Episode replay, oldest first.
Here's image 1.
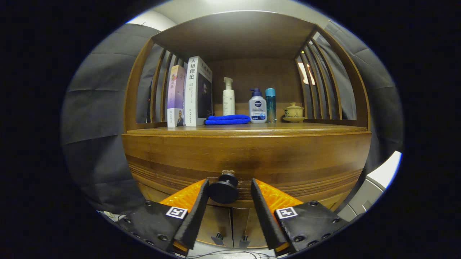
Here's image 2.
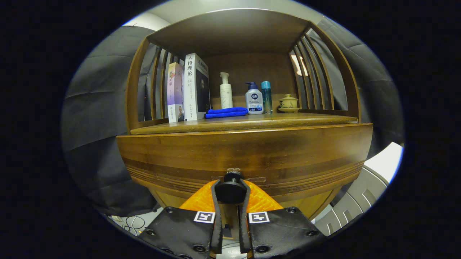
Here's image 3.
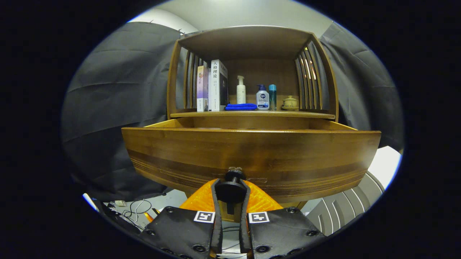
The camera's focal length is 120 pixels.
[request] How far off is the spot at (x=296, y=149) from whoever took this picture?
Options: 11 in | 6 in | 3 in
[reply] 6 in
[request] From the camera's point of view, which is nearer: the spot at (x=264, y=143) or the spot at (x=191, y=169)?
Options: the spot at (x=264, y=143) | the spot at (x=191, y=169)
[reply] the spot at (x=264, y=143)
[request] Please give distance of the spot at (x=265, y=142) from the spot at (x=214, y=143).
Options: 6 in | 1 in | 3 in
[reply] 3 in
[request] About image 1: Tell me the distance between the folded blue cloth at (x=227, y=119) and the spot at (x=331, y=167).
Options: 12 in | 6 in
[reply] 12 in
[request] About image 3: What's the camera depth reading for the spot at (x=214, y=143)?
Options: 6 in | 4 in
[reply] 6 in
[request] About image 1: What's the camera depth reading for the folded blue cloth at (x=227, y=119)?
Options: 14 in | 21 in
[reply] 14 in
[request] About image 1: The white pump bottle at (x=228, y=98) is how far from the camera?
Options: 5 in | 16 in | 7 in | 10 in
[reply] 16 in
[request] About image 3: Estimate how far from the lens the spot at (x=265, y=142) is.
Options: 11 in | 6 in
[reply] 6 in
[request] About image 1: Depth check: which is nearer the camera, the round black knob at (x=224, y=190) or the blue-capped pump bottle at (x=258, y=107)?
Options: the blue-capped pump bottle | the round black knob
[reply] the round black knob
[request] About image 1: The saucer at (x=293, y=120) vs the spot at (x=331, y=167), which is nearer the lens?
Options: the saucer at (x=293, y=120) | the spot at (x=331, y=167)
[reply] the spot at (x=331, y=167)
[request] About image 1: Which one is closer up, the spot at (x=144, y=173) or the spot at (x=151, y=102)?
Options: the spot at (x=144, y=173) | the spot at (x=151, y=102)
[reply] the spot at (x=144, y=173)
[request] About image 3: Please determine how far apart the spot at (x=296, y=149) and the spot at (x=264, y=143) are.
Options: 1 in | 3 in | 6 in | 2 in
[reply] 2 in
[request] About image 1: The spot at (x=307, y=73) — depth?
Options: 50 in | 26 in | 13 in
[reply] 13 in
